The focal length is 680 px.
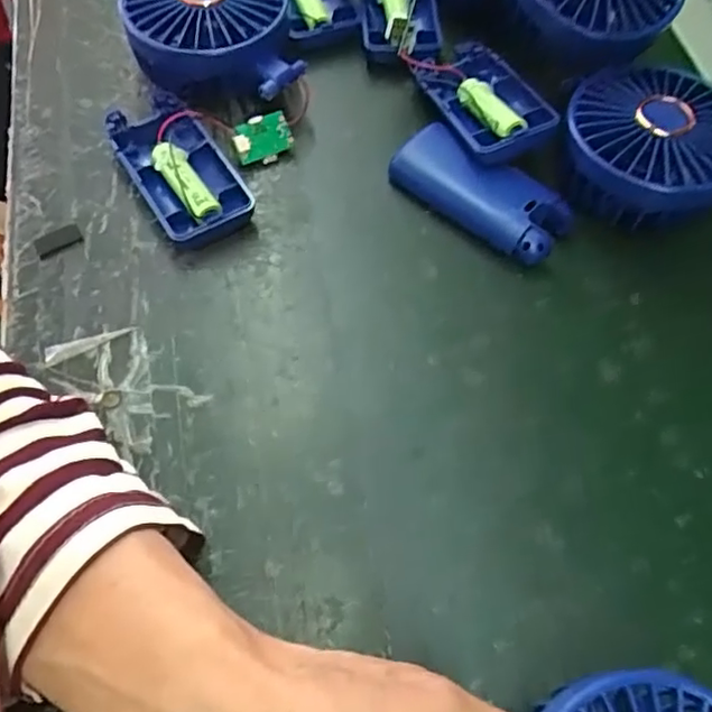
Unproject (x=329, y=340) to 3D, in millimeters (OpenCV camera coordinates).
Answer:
(-12, -7, 312)

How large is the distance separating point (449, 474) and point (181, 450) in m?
0.115

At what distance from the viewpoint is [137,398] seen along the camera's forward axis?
0.981ft

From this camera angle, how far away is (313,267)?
33.3 cm

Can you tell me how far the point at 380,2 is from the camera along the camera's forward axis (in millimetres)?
415

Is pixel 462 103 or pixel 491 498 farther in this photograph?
pixel 462 103

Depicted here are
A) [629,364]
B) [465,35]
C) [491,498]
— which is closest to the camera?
[491,498]

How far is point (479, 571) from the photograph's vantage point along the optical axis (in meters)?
0.268

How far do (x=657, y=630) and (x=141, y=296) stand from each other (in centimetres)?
26.4

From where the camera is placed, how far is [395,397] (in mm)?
300

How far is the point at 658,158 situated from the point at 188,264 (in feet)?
0.754

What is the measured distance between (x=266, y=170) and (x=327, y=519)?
0.187 meters

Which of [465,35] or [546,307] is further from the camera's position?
[465,35]

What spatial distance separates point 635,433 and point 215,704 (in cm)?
20.8

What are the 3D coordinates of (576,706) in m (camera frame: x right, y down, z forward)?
(0.069, 0.109, 0.211)

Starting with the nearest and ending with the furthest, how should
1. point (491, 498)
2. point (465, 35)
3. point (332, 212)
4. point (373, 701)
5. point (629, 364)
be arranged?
point (373, 701), point (491, 498), point (629, 364), point (332, 212), point (465, 35)

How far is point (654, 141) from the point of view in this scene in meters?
0.320

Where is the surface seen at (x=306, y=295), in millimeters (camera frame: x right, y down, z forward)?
(-24, -29, 325)

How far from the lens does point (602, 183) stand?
0.320m

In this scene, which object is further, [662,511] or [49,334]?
[49,334]

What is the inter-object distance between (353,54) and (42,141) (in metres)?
0.181

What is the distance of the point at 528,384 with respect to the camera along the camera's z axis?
30.4 centimetres

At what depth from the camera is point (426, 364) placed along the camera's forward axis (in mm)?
309
